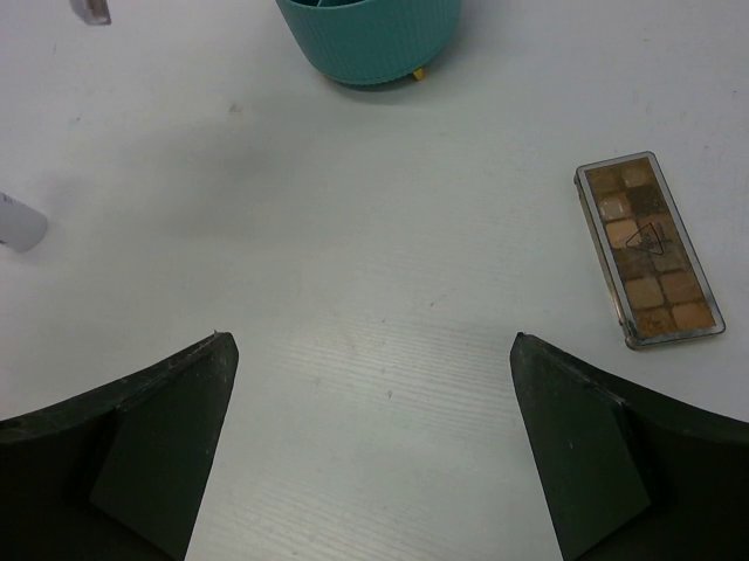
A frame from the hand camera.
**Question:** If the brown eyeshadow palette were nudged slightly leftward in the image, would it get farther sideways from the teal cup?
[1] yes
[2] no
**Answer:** [2] no

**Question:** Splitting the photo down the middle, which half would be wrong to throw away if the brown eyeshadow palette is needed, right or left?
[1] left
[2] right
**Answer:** [2] right

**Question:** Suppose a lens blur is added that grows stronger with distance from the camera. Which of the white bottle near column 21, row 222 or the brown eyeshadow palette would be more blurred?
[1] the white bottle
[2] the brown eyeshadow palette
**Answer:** [1] the white bottle

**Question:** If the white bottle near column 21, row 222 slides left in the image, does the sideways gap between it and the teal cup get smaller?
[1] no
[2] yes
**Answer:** [1] no

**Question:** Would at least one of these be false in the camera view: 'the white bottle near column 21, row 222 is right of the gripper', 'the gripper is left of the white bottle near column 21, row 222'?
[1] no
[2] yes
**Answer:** [2] yes

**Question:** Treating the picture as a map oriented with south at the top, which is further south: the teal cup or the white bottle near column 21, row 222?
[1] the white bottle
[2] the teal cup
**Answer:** [2] the teal cup

